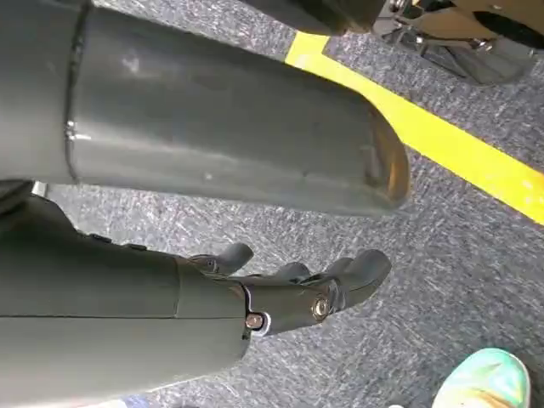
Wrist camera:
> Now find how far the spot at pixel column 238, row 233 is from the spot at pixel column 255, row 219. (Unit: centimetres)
6.0 centimetres
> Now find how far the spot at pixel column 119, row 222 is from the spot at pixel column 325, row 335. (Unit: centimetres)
63.8 centimetres
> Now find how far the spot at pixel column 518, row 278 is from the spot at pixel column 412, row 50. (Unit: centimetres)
38.4 centimetres
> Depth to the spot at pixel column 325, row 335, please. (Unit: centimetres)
74.4 centimetres
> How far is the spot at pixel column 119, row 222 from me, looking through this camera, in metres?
1.028 metres
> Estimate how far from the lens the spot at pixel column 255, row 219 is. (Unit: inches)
30.8 inches
